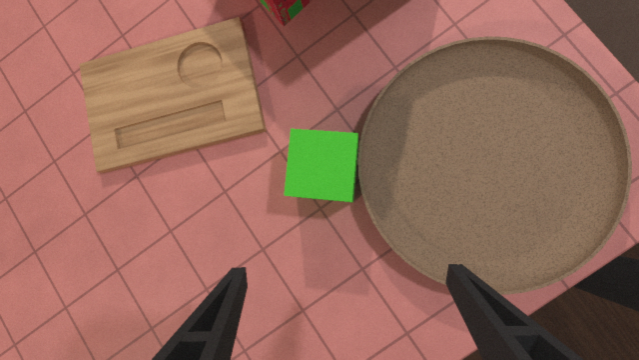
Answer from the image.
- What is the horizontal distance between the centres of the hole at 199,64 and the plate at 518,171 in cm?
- 22.5 cm.
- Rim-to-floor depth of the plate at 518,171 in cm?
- 1.6 cm.
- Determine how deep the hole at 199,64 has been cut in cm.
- 0.4 cm.
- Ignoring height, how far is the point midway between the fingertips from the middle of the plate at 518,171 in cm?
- 10.2 cm.
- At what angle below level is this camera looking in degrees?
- 82 deg.
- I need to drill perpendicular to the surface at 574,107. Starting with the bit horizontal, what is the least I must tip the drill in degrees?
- 65 deg.
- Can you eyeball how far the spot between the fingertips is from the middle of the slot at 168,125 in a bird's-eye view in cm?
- 16.8 cm.
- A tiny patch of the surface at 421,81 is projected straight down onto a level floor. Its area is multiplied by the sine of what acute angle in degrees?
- 65 deg.
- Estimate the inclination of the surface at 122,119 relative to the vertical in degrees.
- 90 deg.
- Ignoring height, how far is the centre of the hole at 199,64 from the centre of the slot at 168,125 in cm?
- 5.3 cm.
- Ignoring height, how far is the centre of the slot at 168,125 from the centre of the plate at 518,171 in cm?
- 23.6 cm.
